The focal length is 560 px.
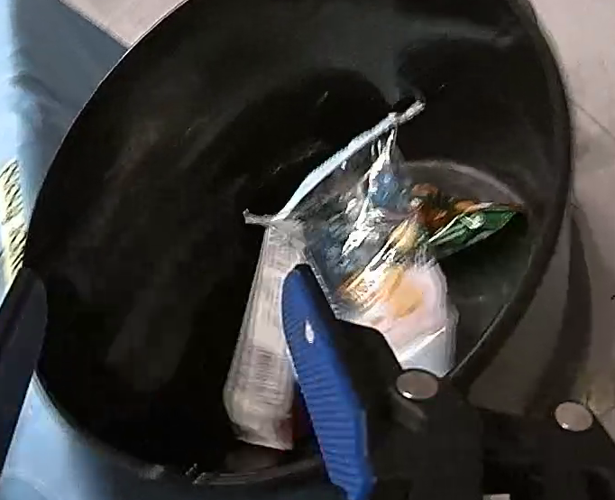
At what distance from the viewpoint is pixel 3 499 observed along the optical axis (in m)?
0.192

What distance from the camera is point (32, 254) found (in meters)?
0.223

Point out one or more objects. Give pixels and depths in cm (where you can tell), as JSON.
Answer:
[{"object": "bag", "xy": [358, 186], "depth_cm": 29.3}, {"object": "bin", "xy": [178, 141], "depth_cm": 28.3}, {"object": "box", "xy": [259, 339]}]

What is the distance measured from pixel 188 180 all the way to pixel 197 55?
72 millimetres

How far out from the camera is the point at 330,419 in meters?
0.088

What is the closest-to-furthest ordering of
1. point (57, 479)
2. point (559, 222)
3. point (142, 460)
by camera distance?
1. point (559, 222)
2. point (142, 460)
3. point (57, 479)

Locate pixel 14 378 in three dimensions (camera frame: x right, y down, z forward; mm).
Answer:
(-50, 25, 87)

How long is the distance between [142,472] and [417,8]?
20.5 centimetres

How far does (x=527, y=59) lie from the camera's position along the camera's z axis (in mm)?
169

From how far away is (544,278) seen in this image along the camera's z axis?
0.128 meters

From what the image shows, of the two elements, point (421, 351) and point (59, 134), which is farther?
point (59, 134)

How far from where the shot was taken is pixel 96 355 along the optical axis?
226 millimetres

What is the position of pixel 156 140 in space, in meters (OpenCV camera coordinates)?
(-0.077, -0.056, 0.274)

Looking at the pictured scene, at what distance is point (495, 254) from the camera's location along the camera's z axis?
0.306m

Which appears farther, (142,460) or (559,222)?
(142,460)

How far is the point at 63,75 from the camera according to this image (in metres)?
0.387

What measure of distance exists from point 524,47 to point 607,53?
516 mm

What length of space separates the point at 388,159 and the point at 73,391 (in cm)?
19.1
